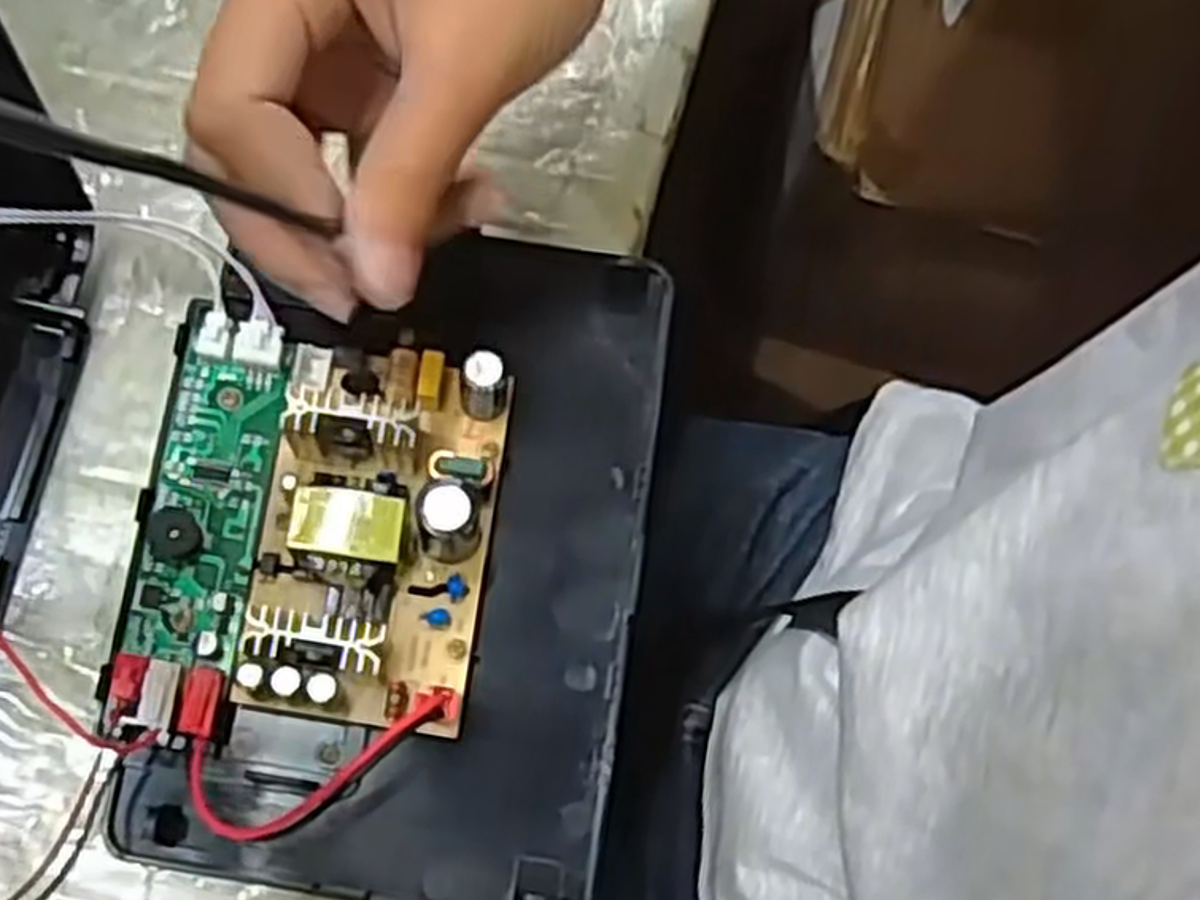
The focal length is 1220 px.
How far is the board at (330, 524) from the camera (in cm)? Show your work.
Endpoints: (247, 314), (176, 745)
Actual size ≈ 11.3 cm
Size in the image = √((247 − 176)² + (745 − 314)²) = 437 px
Depth = focal length × actual size ÷ size in the image = 1220 × 11.3 ÷ 437 = 31.5 cm
